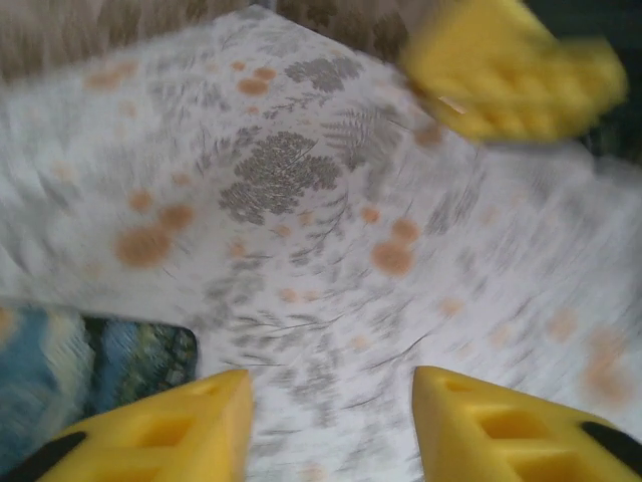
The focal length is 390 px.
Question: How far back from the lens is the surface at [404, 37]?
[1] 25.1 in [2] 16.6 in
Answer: [1] 25.1 in

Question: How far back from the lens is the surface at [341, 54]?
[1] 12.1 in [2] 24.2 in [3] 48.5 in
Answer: [2] 24.2 in

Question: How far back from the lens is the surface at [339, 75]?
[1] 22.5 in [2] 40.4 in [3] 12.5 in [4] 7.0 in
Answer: [1] 22.5 in

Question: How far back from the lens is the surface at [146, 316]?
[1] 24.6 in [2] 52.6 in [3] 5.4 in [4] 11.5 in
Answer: [4] 11.5 in

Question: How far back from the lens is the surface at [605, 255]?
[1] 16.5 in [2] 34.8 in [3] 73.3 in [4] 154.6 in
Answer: [1] 16.5 in

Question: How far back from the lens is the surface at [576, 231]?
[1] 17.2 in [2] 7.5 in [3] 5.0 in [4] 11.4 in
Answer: [1] 17.2 in

